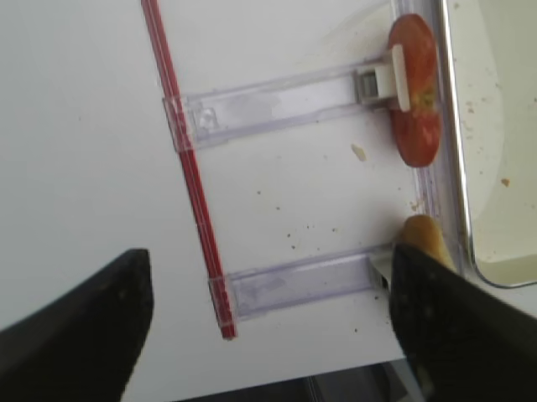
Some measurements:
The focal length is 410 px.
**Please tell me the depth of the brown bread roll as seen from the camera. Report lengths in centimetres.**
25.4cm

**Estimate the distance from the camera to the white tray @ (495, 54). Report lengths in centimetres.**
28.7cm

